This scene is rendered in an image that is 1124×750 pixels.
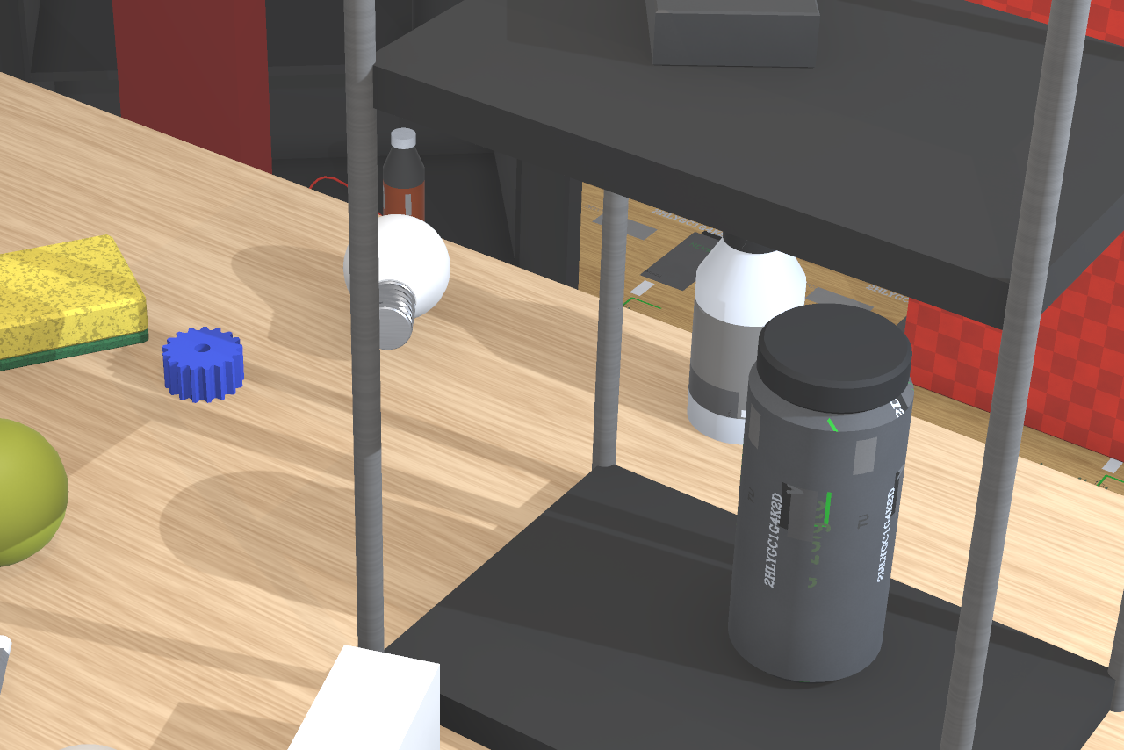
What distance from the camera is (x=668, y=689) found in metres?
1.026

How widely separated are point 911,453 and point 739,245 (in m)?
0.137

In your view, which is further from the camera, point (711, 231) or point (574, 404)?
point (711, 231)

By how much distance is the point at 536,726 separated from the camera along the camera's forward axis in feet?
3.298

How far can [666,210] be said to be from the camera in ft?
2.738

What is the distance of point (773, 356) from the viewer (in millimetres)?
960

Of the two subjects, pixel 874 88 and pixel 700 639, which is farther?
pixel 700 639

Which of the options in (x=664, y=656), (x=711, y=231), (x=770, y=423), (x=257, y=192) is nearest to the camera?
(x=770, y=423)

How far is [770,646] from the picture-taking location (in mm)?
1020

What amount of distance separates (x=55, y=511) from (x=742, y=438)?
1.073 ft

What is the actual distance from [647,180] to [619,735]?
0.269 meters

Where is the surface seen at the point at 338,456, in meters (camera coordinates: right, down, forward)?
(-0.106, 0.038, 1.185)

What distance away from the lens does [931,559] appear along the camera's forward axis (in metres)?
1.131

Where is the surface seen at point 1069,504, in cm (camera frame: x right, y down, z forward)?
(23.7, 6.0, 117.0)

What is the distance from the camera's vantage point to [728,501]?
1.164 m

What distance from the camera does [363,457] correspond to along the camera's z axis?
0.972 m

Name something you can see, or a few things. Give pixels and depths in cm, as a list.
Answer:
- gear (203, 364): 121.2 cm

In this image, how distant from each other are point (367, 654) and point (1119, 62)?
0.368 meters
